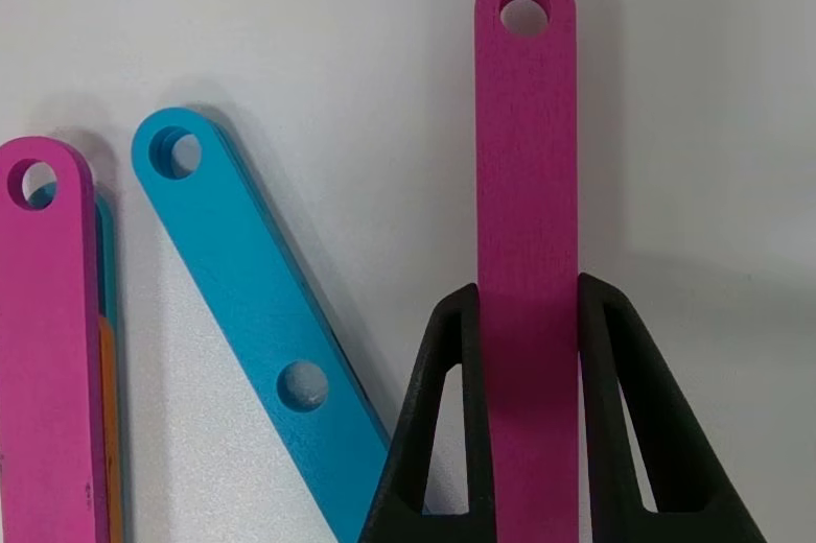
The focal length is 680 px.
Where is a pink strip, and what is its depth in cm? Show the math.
Pixel: (523, 66)
Opposite edges: (480, 297), (575, 296)
Size in the image = √((575 - 480)² + (297 - 296)²) = 95 px
Physical size ≈ 1.7 cm
Depth = focal length × physical size / size in the image = 680 × 1.7 / 95 = 12.2 cm
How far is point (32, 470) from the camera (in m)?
0.131
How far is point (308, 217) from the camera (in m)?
0.134
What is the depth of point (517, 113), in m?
0.119
